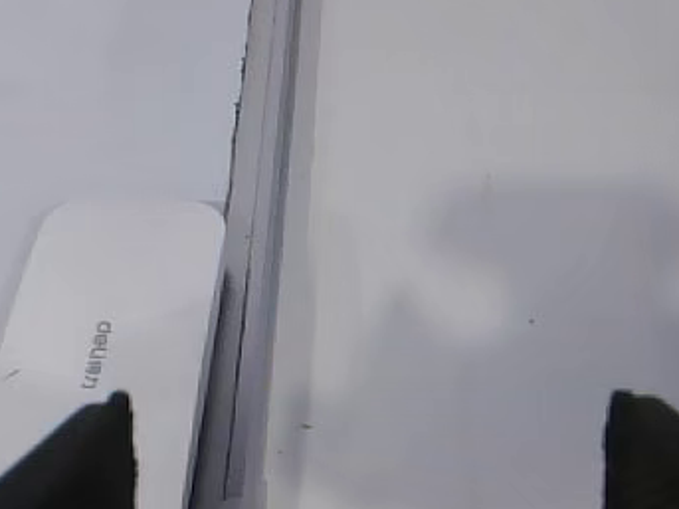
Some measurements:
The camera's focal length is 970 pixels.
Which of the eraser @ (143, 292) and point (456, 216) is the camera farther from?
Answer: Point (456, 216)
Which of point (529, 119) and point (153, 240) is the camera farther from?
Answer: Point (529, 119)
Which of point (143, 18) and point (321, 361) is the camera farther from?
Answer: Point (143, 18)
Length of the straight line joining point (529, 119) and the eraser @ (143, 292) (m)?
Answer: 0.185 m
Between point (153, 240) and point (559, 250), what's the distance (m)?
Answer: 0.152 m
So how far away from us is point (559, 250) in this picture (m)?
Answer: 0.369 m
